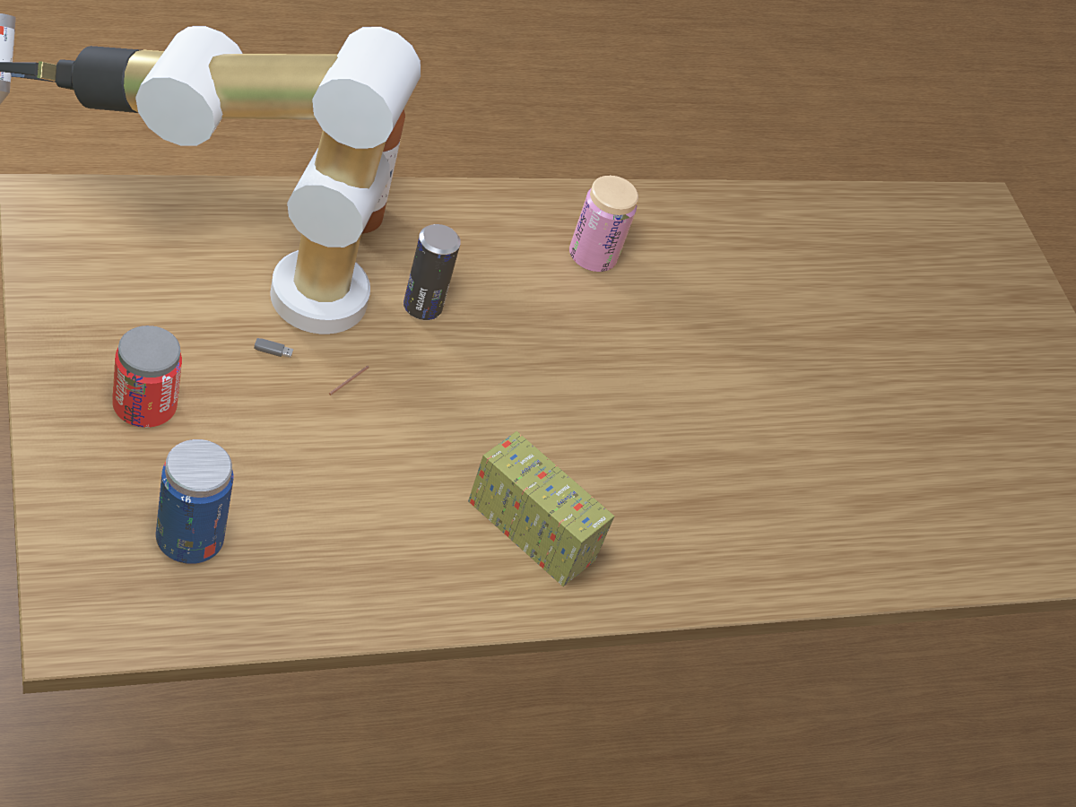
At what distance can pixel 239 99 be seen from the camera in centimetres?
199.7

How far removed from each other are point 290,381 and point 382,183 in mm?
274

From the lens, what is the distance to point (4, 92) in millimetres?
2133

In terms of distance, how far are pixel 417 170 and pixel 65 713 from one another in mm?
1492

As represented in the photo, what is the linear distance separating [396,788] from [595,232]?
101.7 centimetres

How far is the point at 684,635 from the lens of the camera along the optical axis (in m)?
2.085

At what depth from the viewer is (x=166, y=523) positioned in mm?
1927

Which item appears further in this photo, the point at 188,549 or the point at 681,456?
the point at 681,456

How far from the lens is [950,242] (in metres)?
2.643

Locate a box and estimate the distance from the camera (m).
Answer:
(540, 507), 2.024 m

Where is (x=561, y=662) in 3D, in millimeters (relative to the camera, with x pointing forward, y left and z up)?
(3047, -42, -453)

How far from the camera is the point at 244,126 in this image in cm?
373.4

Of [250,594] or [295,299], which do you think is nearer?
[250,594]

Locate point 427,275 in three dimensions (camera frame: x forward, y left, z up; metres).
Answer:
(2.228, 0.142, 0.164)

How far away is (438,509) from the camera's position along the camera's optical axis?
2103 millimetres

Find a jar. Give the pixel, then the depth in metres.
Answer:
(146, 377), 2.010 metres

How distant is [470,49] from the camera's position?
4.074 m

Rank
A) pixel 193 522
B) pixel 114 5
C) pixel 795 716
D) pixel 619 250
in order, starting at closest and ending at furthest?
pixel 193 522
pixel 619 250
pixel 795 716
pixel 114 5

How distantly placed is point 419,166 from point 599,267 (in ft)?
4.738
